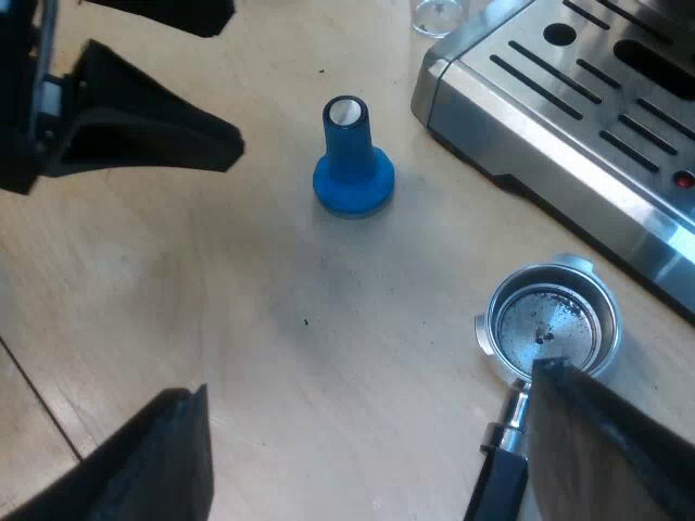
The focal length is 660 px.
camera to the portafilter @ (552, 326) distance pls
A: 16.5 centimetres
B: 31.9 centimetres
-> B: 31.9 centimetres
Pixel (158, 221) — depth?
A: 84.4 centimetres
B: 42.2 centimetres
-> B: 42.2 centimetres
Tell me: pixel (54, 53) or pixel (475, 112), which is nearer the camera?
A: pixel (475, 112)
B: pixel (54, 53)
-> A: pixel (475, 112)
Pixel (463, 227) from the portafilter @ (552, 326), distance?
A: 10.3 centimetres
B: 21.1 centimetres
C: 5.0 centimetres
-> A: 10.3 centimetres
